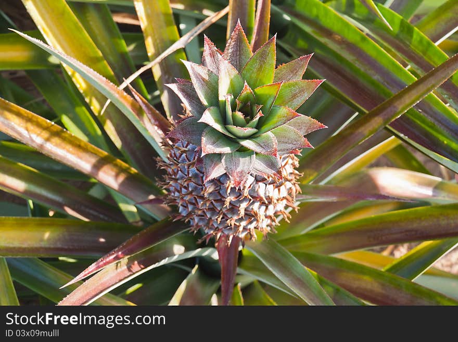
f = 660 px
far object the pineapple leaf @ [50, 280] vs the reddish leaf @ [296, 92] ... pineapple leaf
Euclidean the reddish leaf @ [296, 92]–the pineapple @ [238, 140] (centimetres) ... 5.5
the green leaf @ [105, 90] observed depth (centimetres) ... 51.8
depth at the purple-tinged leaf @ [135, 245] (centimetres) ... 52.9
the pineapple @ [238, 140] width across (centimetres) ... 10.2
